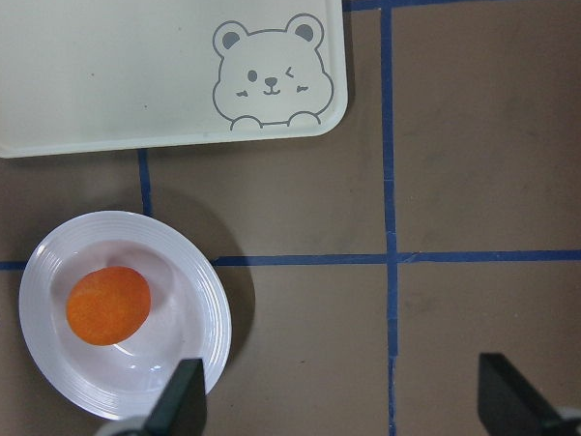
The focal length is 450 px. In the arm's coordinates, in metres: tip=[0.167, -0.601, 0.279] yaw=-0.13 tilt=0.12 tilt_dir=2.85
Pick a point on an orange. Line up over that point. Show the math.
Orange: at (108, 303)
Going straight down, the gripper lands at: (352, 234)
Gap right in the picture ≈ -0.221 m
Gap up in the picture ≈ -0.052 m
Picture right, in the arm's axes = (cos(yaw), sin(yaw)) = (cos(-0.13), sin(-0.13)) = (0.992, -0.130)
Picture up, in the arm's axes = (-sin(yaw), cos(yaw)) = (0.130, 0.992)
Move = gap right × picture right + gap up × picture up = -0.221 × (0.992, -0.130) + (-0.052) × (0.130, 0.992) = (-0.226, -0.023) m
Goal = tip + move = (0.167, -0.601) + (-0.226, -0.023) = (-0.059, -0.624) m
Distance to move = √((-0.226)² + (-0.023)²) = 0.227 m
Already lined up (within 0.02 m)? 0.227 ≥ 0.02, so no
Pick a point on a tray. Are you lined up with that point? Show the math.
Tray: at (113, 59)
Going straight down, the gripper lands at: (352, 234)
Gap right in the picture ≈ -0.231 m
Gap up in the picture ≈ 0.178 m
Picture right, in the arm's axes = (cos(yaw), sin(yaw)) = (cos(-0.13), sin(-0.13)) = (0.992, -0.130)
Picture up, in the arm's axes = (-sin(yaw), cos(yaw)) = (0.130, 0.992)
Move = gap right × picture right + gap up × picture up = -0.231 × (0.992, -0.130) + 0.178 × (0.130, 0.992) = (-0.206, 0.207) m
Goal = tip + move = (0.167, -0.601) + (-0.206, 0.207) = (-0.039, -0.394) m
Distance to move = √((-0.206)² + 0.207²) = 0.292 m
Lined up (within 0.02 m)? 0.292 ≥ 0.02, so no
